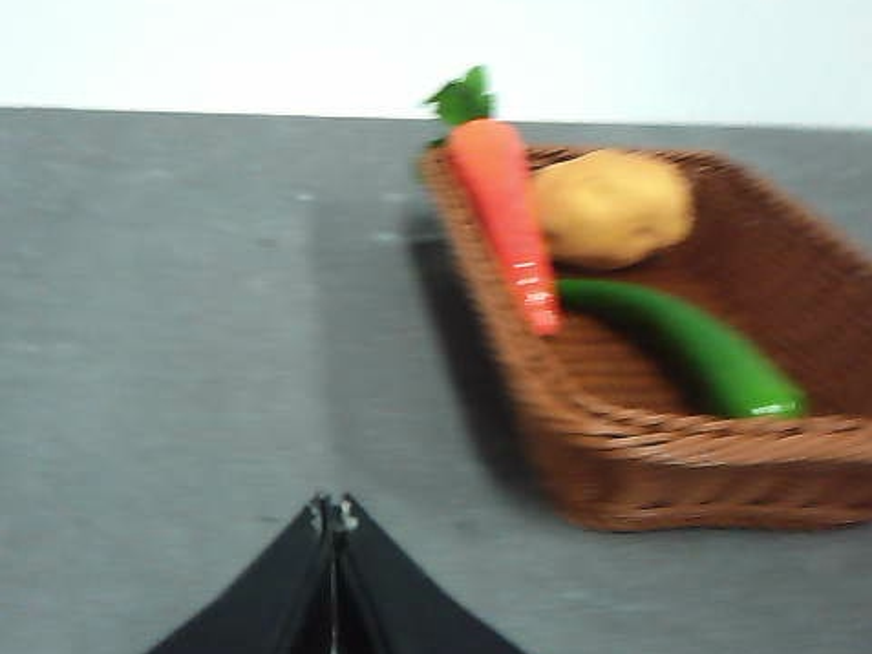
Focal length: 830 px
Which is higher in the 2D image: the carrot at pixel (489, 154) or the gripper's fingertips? the carrot at pixel (489, 154)
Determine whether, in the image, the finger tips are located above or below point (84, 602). above
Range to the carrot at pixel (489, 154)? 17.3 inches
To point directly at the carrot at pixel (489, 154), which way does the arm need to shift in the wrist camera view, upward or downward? up
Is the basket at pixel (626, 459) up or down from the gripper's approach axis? down
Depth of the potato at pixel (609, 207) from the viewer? 17.1 inches
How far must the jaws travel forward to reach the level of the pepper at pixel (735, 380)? 7.3 inches
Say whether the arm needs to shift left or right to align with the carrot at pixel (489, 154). right
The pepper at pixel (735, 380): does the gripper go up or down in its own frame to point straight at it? down
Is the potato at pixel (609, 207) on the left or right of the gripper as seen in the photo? right
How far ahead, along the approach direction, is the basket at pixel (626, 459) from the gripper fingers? 4.3 inches
